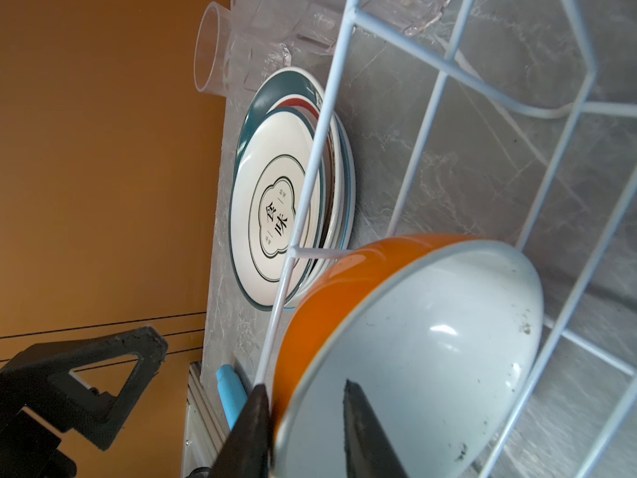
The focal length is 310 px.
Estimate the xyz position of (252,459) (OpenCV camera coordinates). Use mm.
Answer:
(-14, 44, 67)

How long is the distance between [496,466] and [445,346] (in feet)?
0.277

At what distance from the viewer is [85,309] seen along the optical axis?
0.511 m

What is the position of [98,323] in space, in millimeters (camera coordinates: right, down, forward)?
(-383, 137, 527)

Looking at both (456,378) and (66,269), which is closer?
(456,378)

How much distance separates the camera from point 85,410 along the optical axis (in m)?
0.165

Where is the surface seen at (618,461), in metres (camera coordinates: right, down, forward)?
(0.125, 0.086, 0.138)

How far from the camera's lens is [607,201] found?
5.47 inches

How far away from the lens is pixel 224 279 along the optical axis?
1.634 ft

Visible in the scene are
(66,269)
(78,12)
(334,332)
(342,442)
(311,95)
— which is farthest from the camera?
(66,269)

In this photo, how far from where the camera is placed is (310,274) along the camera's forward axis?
244mm

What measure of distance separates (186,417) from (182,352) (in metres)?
0.134

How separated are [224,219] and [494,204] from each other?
1.364ft

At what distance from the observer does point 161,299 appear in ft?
1.906

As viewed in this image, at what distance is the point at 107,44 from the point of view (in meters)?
0.449

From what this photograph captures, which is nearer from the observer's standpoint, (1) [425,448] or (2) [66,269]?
(1) [425,448]

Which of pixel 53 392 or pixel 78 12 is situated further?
pixel 78 12

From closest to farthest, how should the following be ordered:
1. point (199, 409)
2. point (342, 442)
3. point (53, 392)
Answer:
1. point (342, 442)
2. point (53, 392)
3. point (199, 409)

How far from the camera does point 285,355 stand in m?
0.093

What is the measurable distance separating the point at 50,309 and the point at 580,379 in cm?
64.5

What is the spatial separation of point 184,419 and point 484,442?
69.0cm

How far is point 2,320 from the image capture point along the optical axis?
0.451 meters

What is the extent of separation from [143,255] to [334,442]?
1.748 feet
